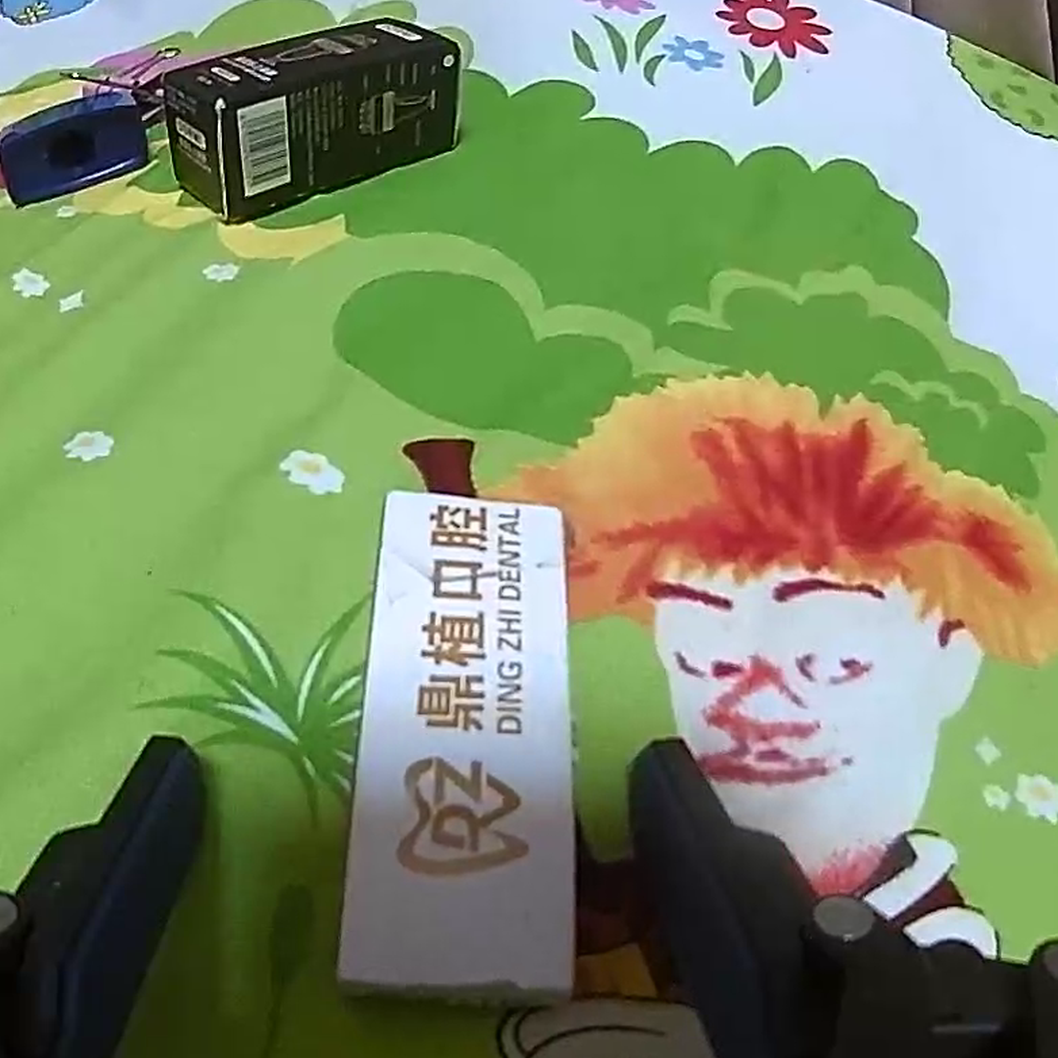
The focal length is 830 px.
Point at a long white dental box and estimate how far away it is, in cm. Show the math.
Location: (468, 738)
Opposite edges: (358, 738), (573, 754)
Apparent size = √((573 − 358)² + (754 − 738)²) = 216 px
True size ≈ 3.1 cm
Depth = focal length × true size ÷ apparent size = 830 × 3.1 ÷ 216 = 11.9 cm
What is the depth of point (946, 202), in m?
0.206
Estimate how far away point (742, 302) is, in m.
0.193
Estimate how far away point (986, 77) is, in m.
0.219
